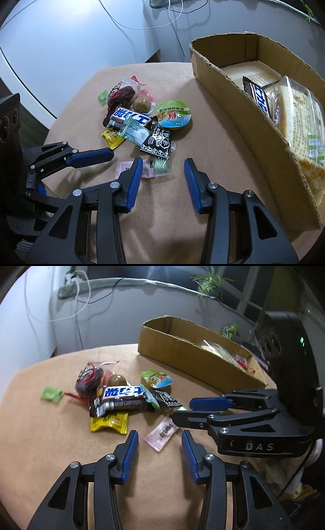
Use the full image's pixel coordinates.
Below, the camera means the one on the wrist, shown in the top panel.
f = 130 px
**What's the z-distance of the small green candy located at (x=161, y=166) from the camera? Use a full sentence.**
Seen from the camera, the small green candy located at (x=161, y=166) lies at a depth of 11.9 centimetres.

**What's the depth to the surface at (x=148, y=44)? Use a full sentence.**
The distance between the lens and the surface at (x=148, y=44) is 53.7 centimetres.

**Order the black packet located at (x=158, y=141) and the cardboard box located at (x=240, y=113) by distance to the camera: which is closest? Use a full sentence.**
Between the cardboard box located at (x=240, y=113) and the black packet located at (x=158, y=141), the nearer to the camera turns out to be the cardboard box.

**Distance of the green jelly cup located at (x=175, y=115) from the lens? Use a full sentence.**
In camera coordinates, the green jelly cup located at (x=175, y=115) has a depth of 13.9 centimetres.

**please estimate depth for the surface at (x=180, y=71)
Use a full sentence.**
The picture puts the surface at (x=180, y=71) at a depth of 21.3 centimetres.

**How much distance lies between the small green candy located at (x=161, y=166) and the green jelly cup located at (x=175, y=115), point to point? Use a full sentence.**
The small green candy located at (x=161, y=166) and the green jelly cup located at (x=175, y=115) sit about 5.7 centimetres from each other.

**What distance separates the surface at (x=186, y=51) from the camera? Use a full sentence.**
From the lens, the surface at (x=186, y=51) is about 56.6 centimetres away.

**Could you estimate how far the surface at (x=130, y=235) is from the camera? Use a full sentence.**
The picture puts the surface at (x=130, y=235) at a depth of 9.6 centimetres.

